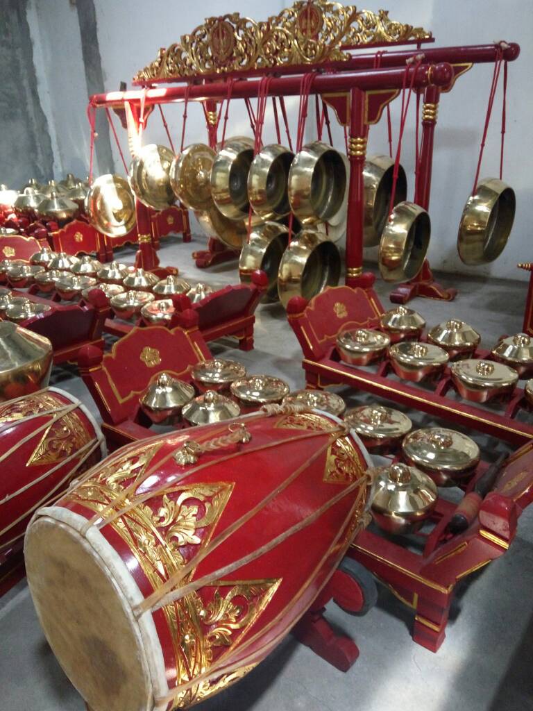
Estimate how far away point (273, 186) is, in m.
2.487
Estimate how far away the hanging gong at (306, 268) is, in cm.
246.5
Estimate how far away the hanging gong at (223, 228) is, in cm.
303.1
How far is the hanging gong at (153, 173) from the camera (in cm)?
280.1
